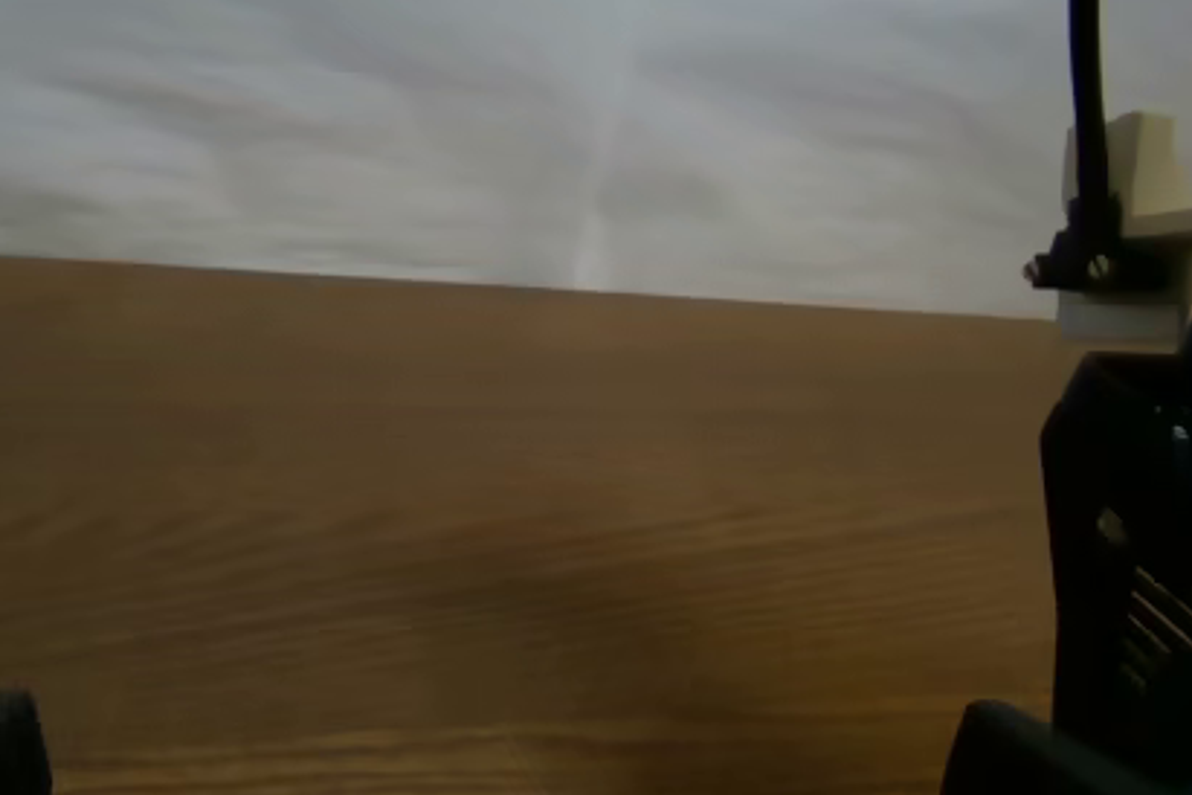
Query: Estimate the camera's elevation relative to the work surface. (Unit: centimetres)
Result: The camera is at 25.4cm.
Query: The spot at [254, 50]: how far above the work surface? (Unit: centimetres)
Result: It's 13.9cm up.
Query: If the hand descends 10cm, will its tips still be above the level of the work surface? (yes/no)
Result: yes
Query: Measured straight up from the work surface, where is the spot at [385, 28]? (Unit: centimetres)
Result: Its height is 16.1cm.
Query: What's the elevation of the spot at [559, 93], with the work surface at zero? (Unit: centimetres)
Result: Its height is 13.6cm.
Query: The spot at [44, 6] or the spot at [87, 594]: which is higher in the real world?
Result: It's the spot at [44, 6].
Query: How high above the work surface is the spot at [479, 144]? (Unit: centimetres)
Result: Its height is 9.8cm.
